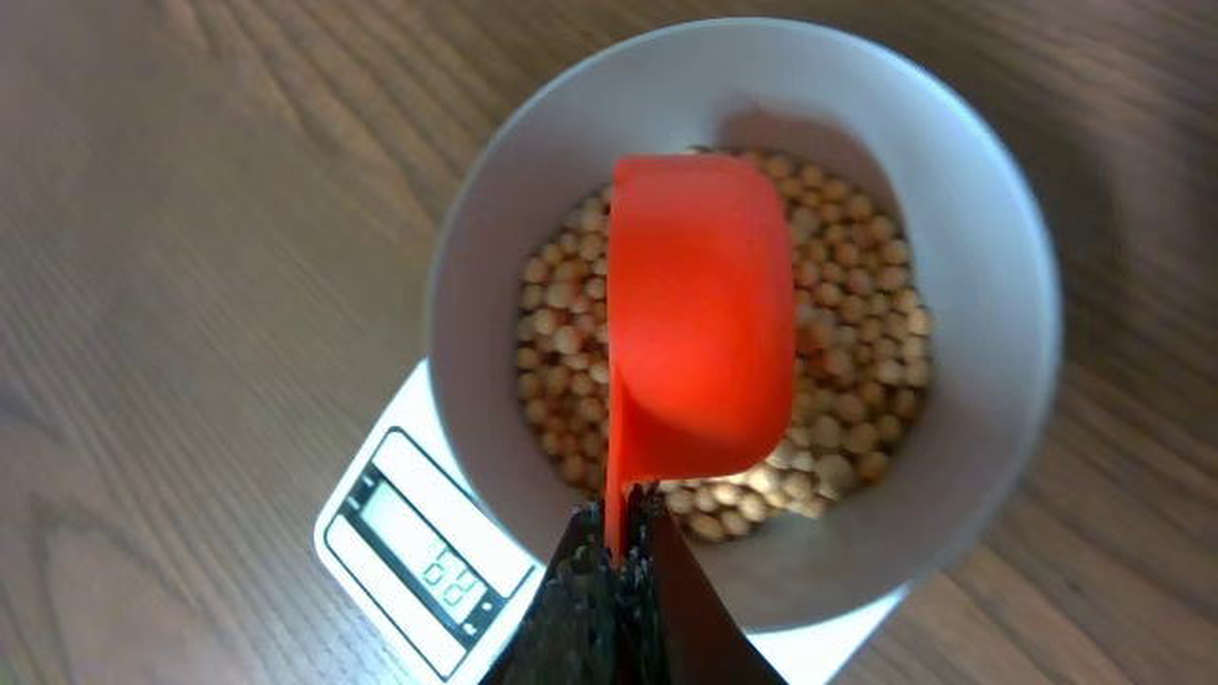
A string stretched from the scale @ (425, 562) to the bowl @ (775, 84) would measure 174 mm.
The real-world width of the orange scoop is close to 29 mm.
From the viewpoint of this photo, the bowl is 131 mm away.
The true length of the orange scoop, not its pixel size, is 56 mm.
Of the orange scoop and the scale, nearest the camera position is the orange scoop.
